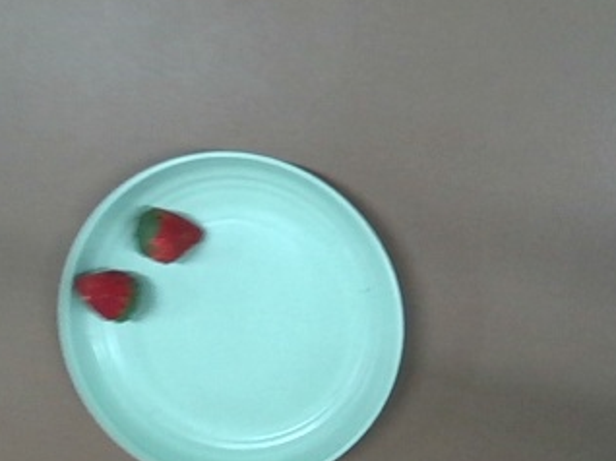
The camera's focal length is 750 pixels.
Input: bigger irl: the red strawberry at column 167, row 233 or the mint-green plate at column 254, row 367?
[A] the red strawberry
[B] the mint-green plate
Output: [B]
Input: If the red strawberry at column 167, row 233 is your reference, is the mint-green plate at column 254, row 367 up or down in this image?
[A] up
[B] down
Output: [B]
Input: what sideways direction should the red strawberry at column 167, row 233 move in to be centred in the image horizontally?
[A] left
[B] right
Output: [B]
